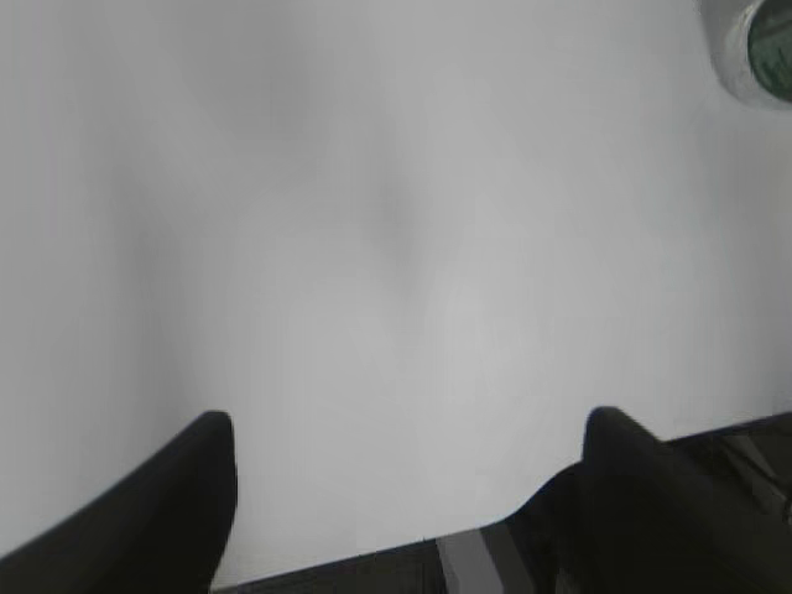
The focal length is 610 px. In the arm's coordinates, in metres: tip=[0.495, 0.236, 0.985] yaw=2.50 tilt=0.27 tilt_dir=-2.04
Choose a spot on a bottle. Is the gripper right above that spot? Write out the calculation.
Bottle: pixel (755, 51)
Spot straight below the gripper: (421, 298)
Offset right in the picture ≈ 0.163 m
Offset up in the picture ≈ 0.126 m
Picture right, in the arm's axes = (cos(yaw), sin(yaw)) = (cos(2.50), sin(2.50)) = (-0.801, 0.598)
Picture up, in the arm's axes = (-sin(yaw), cos(yaw)) = (-0.598, -0.801)
Move = offset right × picture right + offset up × picture up = 0.163 × (-0.801, 0.598) + 0.126 × (-0.598, -0.801) = (-0.206, -0.003) m
Target = tip + move = (0.495, 0.236) + (-0.206, -0.003) = (0.289, 0.233) m
Length of the move = √((-0.206)² + (-0.003)²) = 0.206 m
Lined up (within 0.02 m)? 0.206 ≥ 0.02, so no
